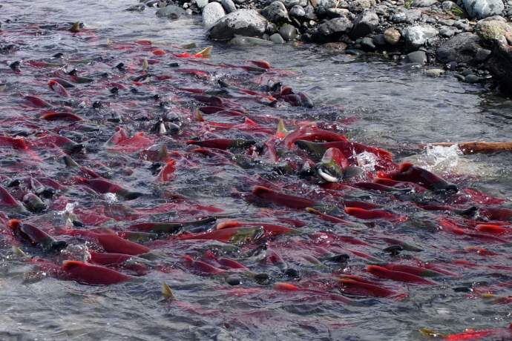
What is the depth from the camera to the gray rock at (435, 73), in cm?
1338.3
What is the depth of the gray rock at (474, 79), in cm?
1293.8
